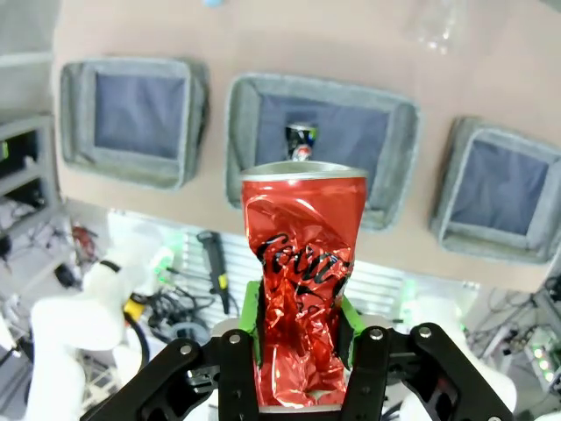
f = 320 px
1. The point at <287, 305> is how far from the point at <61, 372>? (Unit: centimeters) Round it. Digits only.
59
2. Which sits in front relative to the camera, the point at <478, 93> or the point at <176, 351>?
point at <176, 351>
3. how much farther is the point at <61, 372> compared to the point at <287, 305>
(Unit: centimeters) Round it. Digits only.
33
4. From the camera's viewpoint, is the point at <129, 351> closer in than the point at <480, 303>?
yes
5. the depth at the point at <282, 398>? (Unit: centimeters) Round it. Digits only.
13
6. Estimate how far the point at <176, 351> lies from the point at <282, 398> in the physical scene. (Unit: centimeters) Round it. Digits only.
6
